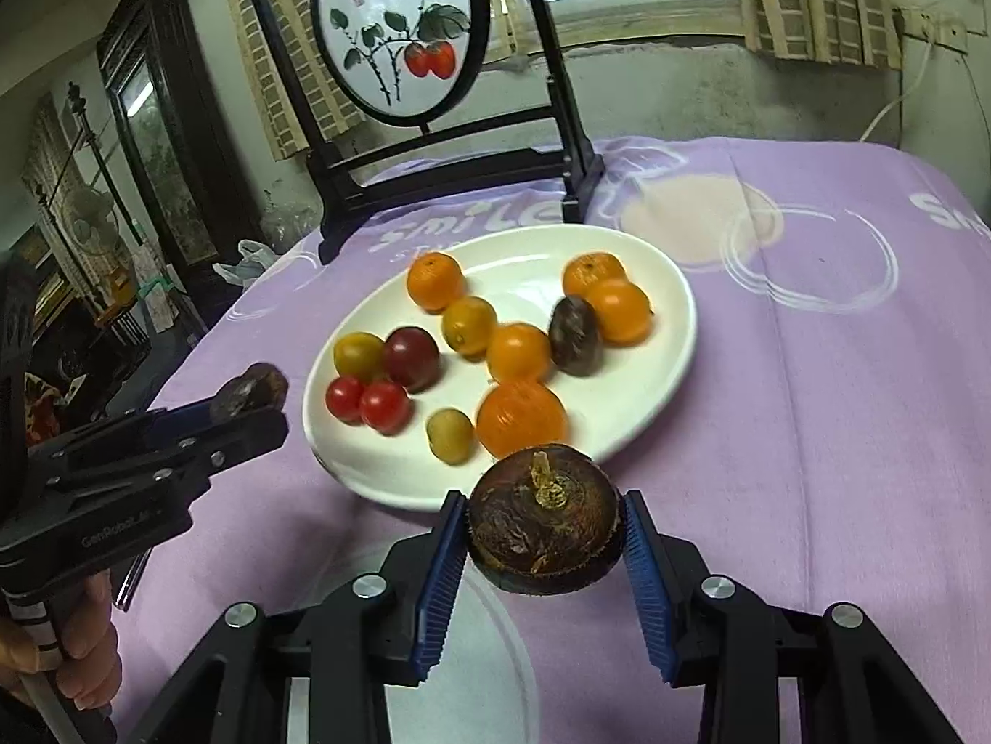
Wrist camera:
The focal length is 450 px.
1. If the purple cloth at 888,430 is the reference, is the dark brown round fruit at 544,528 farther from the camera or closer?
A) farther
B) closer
B
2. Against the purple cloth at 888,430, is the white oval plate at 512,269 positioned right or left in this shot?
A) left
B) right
A
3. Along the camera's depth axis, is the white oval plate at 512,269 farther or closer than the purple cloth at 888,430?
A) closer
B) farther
B
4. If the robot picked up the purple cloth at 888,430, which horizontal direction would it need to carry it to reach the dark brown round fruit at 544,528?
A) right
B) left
B
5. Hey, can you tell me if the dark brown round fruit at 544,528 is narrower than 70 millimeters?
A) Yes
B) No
A
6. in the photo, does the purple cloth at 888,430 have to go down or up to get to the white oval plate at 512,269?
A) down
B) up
B
